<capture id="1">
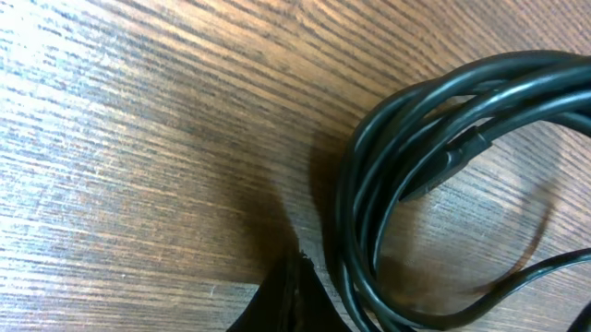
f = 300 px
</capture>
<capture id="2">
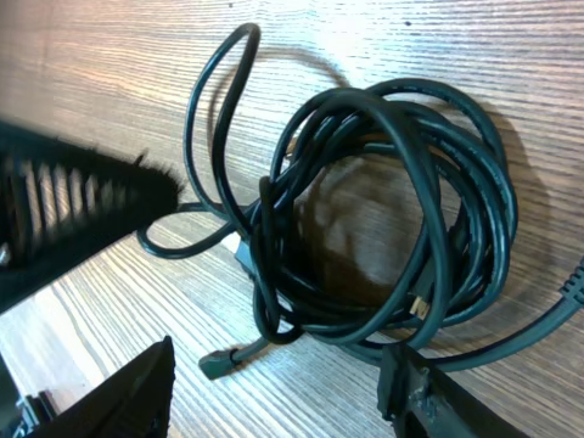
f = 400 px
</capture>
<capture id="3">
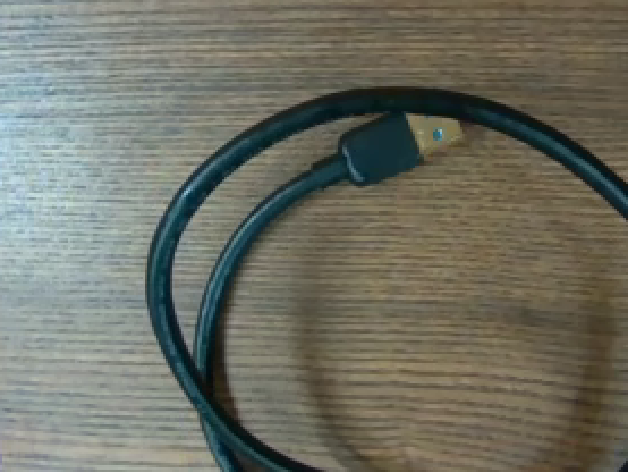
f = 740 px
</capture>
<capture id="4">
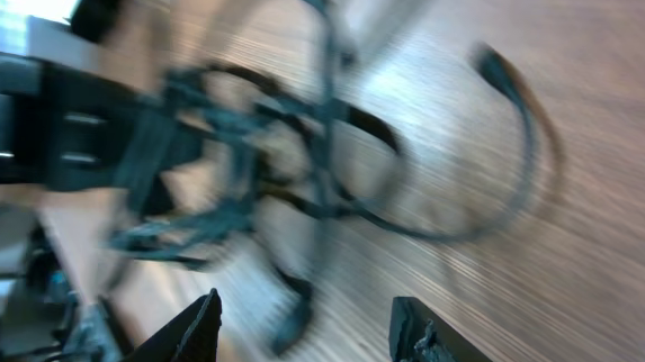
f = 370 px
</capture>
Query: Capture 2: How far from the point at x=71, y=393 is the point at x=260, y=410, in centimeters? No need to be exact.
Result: 28
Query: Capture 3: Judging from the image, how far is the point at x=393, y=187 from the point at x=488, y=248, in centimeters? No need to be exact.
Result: 3
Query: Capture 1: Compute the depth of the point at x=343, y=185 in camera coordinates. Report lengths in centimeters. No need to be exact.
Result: 9
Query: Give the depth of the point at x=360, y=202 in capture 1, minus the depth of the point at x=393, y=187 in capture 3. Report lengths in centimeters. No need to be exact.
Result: -11
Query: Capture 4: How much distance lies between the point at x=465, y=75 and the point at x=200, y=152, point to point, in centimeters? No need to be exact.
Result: 18
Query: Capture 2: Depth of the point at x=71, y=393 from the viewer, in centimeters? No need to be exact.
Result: 40
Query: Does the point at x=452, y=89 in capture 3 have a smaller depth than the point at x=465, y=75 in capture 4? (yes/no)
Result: yes
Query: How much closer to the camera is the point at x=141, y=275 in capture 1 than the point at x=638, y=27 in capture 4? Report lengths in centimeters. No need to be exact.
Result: 11
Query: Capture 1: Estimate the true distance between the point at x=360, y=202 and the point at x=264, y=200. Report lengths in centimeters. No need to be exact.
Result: 3
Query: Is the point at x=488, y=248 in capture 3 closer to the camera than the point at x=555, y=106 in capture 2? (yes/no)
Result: no
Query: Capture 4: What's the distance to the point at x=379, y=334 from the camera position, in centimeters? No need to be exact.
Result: 25
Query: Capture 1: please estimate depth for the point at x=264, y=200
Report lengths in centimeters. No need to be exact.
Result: 9
